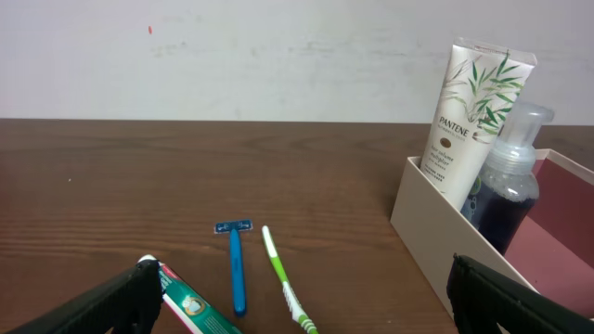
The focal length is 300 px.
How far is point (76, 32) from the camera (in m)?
0.500
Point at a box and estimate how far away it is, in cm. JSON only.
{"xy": [548, 263], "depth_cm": 32.2}
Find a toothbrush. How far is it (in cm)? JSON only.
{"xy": [300, 316], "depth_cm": 24.8}
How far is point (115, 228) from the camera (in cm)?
33.7
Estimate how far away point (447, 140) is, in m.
0.270
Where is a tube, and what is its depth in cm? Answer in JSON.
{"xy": [489, 69], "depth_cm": 23.4}
